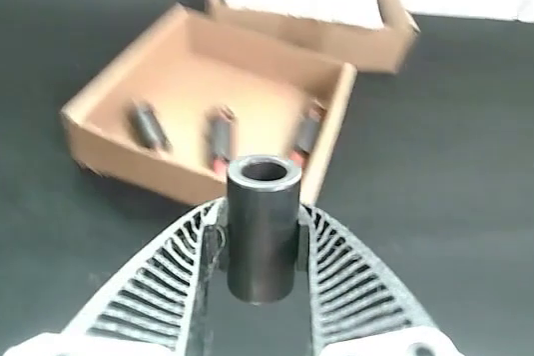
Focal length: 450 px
the dark sleeve near column 263, row 239 distance to camera	118 mm
the dark sleeve near column 263, row 239 aperture needed	19 mm
the dark sleeve near column 263, row 239 tip-to-tip length	41 mm
